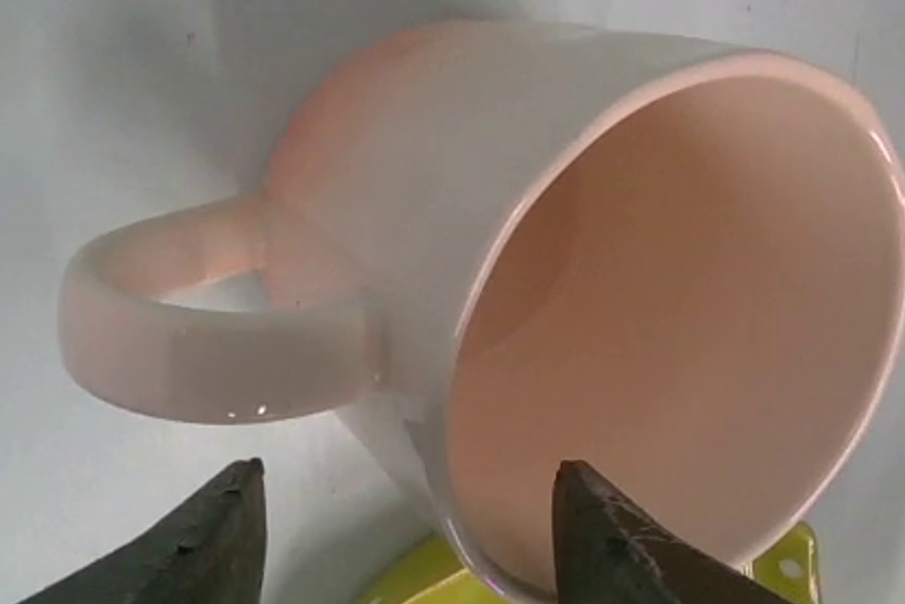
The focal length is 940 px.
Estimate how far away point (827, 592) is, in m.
0.34
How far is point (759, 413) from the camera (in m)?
0.17
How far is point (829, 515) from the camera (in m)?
0.32
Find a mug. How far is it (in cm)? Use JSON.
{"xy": [568, 236], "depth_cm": 21.0}
